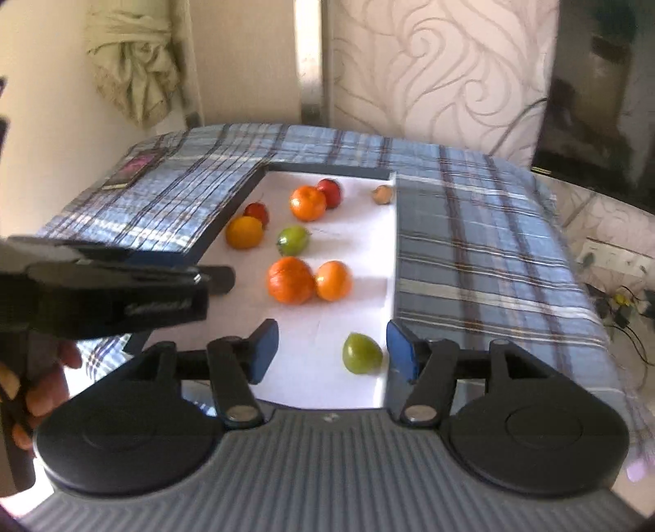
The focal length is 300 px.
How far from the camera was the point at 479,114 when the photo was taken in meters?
0.551

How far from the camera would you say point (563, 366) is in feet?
0.607

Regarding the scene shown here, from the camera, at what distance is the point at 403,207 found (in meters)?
0.370

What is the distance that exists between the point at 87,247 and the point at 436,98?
64.6 cm

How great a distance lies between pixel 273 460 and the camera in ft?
0.142

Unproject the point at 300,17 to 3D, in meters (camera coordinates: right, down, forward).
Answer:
(-0.062, -0.461, 0.467)

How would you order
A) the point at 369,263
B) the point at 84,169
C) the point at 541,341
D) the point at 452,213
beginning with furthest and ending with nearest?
1. the point at 84,169
2. the point at 452,213
3. the point at 369,263
4. the point at 541,341

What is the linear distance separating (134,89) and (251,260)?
596mm

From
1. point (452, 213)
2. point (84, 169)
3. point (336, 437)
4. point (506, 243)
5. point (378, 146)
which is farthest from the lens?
point (84, 169)

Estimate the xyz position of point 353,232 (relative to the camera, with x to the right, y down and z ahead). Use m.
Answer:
(0.022, -0.020, 0.325)

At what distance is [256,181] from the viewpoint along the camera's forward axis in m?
0.363

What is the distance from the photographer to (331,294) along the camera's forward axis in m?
0.236

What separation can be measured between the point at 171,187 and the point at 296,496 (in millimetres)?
488

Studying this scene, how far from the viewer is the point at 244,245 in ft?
0.967

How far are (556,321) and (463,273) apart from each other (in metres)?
0.108

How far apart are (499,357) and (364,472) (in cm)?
5.4

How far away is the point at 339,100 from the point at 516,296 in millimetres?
558

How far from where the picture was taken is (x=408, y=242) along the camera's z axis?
0.318 m

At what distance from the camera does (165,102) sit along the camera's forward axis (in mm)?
609

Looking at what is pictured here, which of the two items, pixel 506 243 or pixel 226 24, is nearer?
pixel 506 243

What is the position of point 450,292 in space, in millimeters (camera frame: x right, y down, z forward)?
(107, 37, 261)

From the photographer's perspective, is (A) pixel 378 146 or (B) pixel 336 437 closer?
(B) pixel 336 437

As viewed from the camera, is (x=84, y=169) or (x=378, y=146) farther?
(x=84, y=169)
